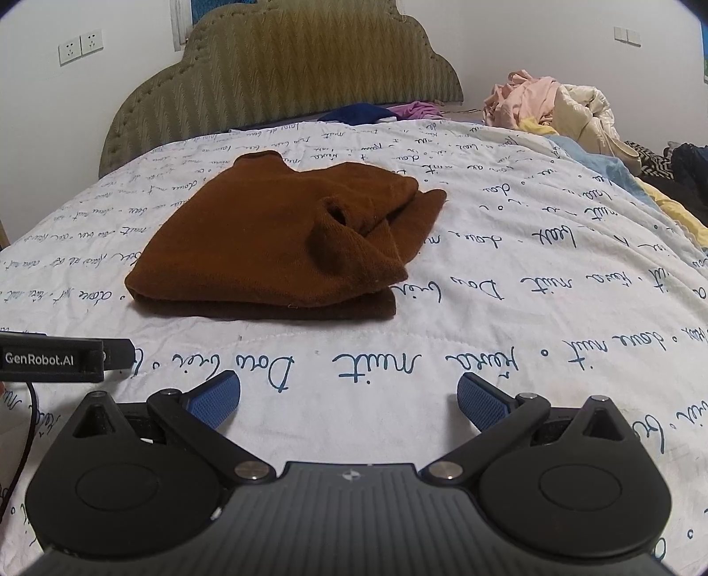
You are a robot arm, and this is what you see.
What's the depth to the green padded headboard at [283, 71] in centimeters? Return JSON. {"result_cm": 112.6}
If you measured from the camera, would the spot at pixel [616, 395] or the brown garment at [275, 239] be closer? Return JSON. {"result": "spot at pixel [616, 395]"}
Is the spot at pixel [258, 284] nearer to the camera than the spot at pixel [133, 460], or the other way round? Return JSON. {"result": "spot at pixel [133, 460]"}
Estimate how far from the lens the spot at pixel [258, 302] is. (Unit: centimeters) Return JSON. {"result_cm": 19.8}
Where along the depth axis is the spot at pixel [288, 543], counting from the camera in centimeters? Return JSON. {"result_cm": 3.8}
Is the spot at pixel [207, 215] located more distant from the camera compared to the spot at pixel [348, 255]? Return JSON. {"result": true}
